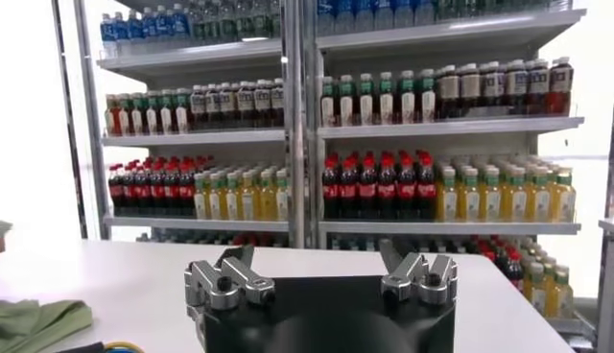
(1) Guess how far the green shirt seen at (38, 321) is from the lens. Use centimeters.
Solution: Approximately 49.1 centimeters
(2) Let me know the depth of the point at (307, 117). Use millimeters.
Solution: Approximately 1179 millimeters
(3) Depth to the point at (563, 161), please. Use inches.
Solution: Approximately 56.0 inches
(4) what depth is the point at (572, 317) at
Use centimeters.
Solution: Approximately 109.6 centimeters
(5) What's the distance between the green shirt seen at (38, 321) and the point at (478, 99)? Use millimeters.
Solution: Approximately 1295 millimeters
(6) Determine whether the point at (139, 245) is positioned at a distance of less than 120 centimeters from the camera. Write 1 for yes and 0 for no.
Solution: 1
